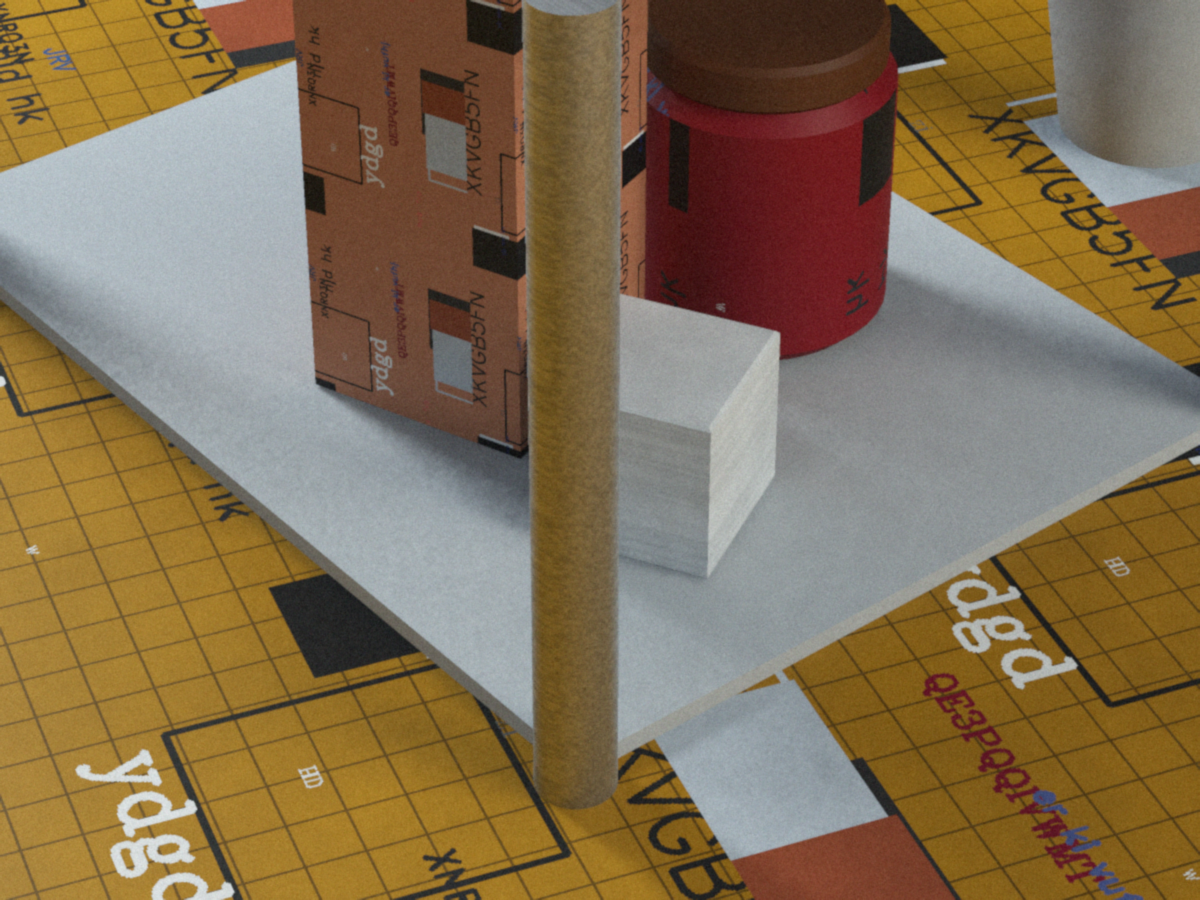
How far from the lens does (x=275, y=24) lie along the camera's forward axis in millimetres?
1187

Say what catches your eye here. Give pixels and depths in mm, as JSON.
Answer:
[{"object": "block", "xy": [692, 432], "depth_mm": 898}]

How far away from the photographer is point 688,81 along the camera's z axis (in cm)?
96.0

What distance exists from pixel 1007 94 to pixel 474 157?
0.955 feet

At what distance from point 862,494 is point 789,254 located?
76 mm

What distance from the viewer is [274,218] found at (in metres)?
1.074

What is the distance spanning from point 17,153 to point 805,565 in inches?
13.27

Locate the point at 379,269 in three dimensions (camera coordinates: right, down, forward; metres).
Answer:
(-0.063, -0.051, 0.960)

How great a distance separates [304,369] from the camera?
3.303 ft

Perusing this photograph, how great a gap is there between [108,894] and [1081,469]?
0.309 meters

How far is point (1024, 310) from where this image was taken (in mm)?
1032

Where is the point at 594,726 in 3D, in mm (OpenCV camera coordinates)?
(-1, 69, 845)

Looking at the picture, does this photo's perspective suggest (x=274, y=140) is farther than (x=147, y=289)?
Yes

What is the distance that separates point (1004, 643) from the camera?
0.913m

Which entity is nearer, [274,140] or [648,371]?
[648,371]

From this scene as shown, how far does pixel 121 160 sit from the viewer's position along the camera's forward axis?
1.103 m

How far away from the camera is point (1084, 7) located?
1078 millimetres
